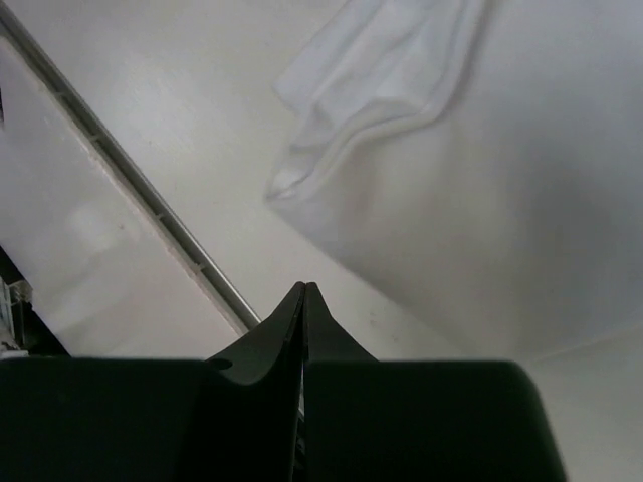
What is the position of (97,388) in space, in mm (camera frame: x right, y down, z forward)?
(-18, 12, 32)

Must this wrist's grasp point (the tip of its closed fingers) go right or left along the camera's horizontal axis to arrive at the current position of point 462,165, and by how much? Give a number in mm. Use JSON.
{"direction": "right", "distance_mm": 67}

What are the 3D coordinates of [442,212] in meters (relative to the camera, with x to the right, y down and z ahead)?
(0.057, -0.016, 0.185)

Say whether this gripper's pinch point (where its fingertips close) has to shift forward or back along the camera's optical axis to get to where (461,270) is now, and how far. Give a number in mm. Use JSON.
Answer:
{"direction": "forward", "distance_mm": 45}

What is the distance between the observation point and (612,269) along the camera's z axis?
15.5 centimetres

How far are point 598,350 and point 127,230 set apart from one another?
14.75 inches

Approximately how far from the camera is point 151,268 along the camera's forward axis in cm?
38.1

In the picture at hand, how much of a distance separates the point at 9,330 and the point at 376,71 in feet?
3.62

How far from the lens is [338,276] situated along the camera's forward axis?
246mm

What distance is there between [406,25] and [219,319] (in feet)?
0.90

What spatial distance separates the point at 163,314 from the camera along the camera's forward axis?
0.41 metres

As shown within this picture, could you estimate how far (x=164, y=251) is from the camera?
0.35 meters

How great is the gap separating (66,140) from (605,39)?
0.41 m

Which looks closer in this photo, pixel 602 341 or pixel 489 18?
pixel 489 18

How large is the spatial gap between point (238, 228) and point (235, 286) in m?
0.06

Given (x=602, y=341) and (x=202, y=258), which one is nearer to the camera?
(x=602, y=341)

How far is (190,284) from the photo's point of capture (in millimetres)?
350

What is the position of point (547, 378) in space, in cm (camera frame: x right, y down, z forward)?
(11.2, 6.5, 19.3)

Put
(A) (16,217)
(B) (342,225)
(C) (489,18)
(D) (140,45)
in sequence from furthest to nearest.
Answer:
(A) (16,217) → (D) (140,45) → (B) (342,225) → (C) (489,18)

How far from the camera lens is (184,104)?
0.26m

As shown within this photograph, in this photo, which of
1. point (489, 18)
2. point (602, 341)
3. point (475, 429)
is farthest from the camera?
point (602, 341)

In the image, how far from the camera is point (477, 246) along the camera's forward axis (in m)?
0.18

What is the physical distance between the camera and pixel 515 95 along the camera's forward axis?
14.7 cm

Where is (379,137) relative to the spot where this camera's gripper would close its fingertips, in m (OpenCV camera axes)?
(0.033, -0.068, 0.033)

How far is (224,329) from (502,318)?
9.45 inches

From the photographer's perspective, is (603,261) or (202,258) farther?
(202,258)

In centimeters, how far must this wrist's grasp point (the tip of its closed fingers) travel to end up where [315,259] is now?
10.0
